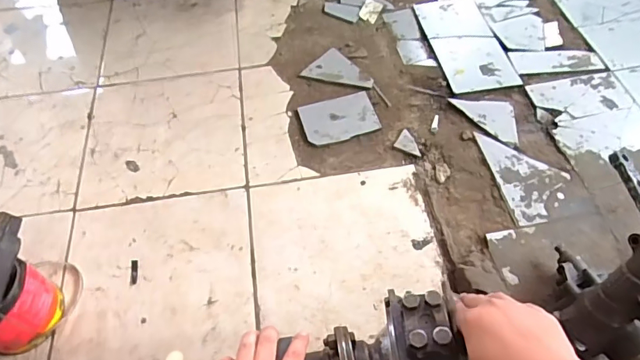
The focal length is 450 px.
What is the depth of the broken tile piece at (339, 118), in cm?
114.1
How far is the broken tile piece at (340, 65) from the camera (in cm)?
122.0
